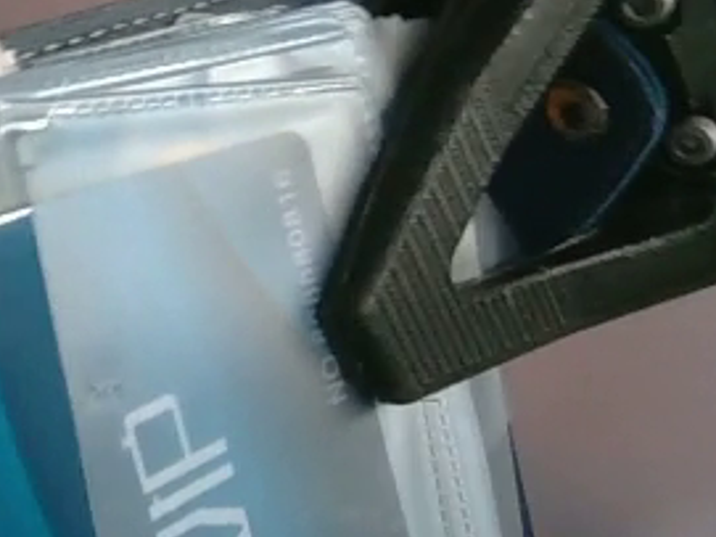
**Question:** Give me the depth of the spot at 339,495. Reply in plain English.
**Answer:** 0.114 m or so.

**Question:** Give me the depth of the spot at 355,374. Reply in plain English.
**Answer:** 0.118 m or so.

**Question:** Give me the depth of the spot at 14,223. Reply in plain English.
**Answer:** 0.086 m or so.

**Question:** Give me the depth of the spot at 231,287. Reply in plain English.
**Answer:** 0.105 m or so.

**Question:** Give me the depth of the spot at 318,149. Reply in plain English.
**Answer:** 0.118 m or so.

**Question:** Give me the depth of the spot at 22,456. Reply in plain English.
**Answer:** 0.085 m or so.

